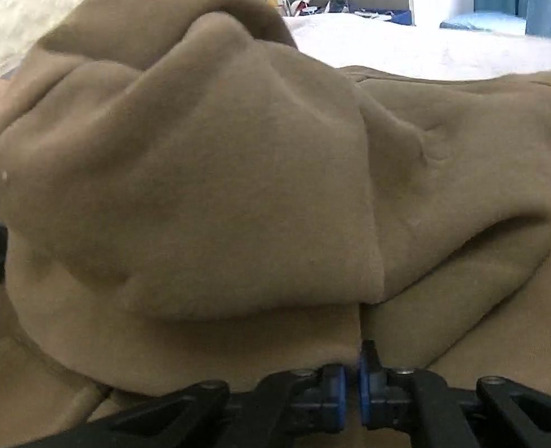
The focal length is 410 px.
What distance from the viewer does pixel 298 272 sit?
112 mm

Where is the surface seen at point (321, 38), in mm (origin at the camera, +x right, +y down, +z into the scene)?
(64, -301, 619)

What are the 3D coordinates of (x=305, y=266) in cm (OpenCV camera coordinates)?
(0.8, 1.1, 11.2)

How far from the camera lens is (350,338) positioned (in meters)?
0.11

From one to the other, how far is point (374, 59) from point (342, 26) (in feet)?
0.67

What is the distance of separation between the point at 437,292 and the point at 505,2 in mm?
2158

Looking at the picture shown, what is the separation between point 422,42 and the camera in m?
0.54

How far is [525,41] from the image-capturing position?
48.6 centimetres

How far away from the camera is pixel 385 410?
86mm

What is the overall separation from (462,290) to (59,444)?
0.12 meters

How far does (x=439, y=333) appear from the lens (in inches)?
4.76

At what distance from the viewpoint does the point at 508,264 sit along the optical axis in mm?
123

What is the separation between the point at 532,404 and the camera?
0.220ft

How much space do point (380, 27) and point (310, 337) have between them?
25.91 inches

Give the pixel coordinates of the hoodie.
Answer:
(283, 178)
